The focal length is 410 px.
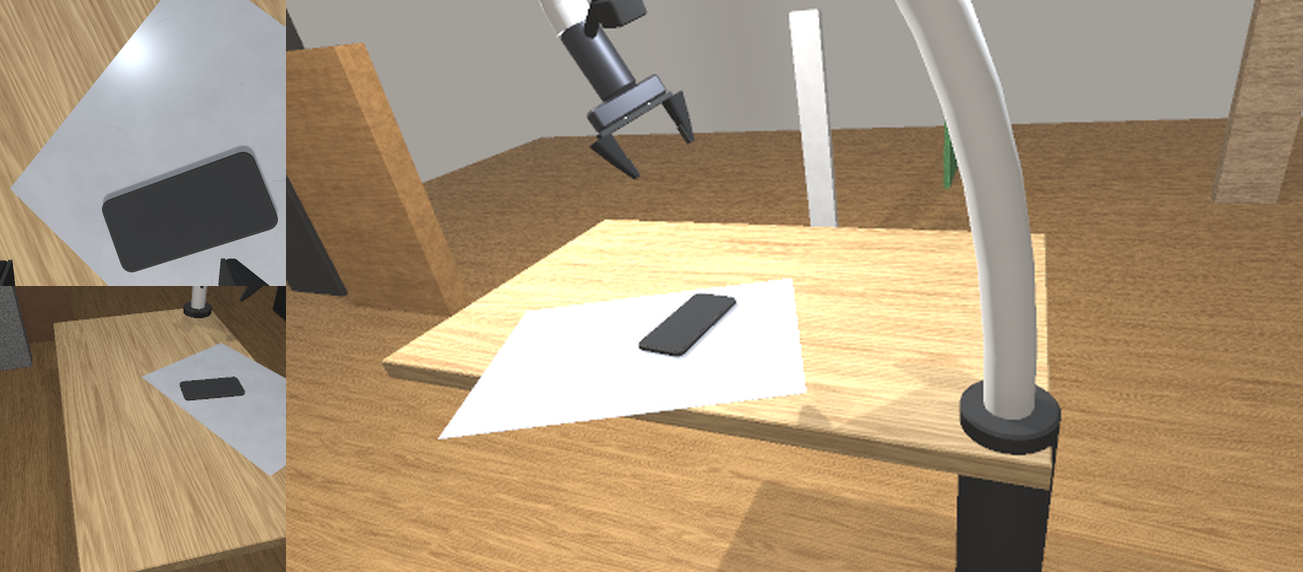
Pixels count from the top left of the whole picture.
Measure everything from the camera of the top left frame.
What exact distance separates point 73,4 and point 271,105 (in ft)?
0.678

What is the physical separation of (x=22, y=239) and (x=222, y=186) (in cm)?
20.1

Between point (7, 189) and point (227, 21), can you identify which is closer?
point (227, 21)

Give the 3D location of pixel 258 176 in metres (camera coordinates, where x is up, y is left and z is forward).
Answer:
(-0.028, -0.097, 0.352)

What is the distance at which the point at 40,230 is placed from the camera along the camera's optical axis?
1.300 feet

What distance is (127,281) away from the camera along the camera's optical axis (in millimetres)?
380

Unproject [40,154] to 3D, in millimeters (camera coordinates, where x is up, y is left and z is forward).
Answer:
(-11, 101, 396)

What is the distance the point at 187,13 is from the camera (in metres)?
0.372

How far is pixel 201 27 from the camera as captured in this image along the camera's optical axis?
369 mm

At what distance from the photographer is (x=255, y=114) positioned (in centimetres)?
36.0

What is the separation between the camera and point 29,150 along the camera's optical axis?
1.309 feet

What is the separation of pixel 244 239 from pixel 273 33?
17.8 cm

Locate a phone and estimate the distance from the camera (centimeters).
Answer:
[189, 213], 36.2 centimeters

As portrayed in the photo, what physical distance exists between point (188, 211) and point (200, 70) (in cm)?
12.6

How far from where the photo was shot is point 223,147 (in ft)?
1.198

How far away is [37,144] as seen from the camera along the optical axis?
1.304ft

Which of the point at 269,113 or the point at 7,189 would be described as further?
the point at 7,189
